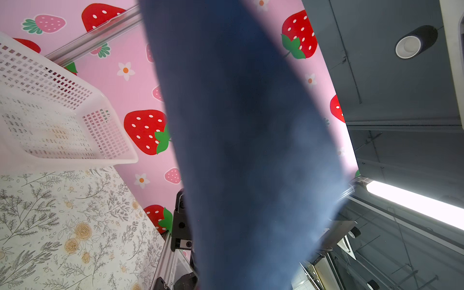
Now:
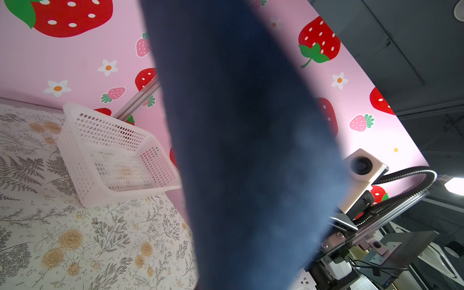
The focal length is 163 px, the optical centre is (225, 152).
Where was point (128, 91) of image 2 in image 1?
[70, 28]
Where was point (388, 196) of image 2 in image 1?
hidden
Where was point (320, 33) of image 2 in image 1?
[302, 28]
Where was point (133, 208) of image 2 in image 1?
[67, 181]
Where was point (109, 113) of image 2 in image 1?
[38, 50]
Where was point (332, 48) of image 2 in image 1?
[309, 47]
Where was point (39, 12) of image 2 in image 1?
out of view
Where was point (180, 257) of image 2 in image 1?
[127, 240]
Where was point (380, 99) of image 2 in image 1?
[337, 107]
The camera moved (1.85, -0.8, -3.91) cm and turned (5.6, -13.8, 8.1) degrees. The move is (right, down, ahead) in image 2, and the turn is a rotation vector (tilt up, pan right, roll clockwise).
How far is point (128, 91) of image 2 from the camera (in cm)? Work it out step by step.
Same point in image 1: (70, 28)
Lens distortion: small, but non-square pixels can throw off triangulation
Depth by eye ≈ 68.3 cm
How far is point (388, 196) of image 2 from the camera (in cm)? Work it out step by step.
Same point in image 1: hidden, so can't triangulate
Depth by eye ≈ 67.3 cm
